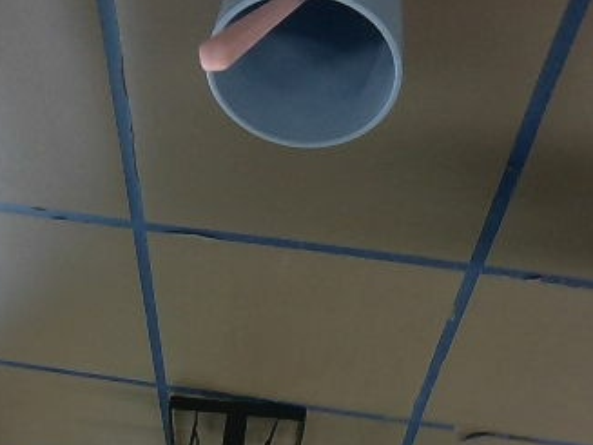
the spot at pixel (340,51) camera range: 0.388 m
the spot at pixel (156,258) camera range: 0.626 m
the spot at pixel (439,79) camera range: 0.468 m
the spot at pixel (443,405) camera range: 0.748 m
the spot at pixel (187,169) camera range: 0.546 m
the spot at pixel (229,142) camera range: 0.523 m
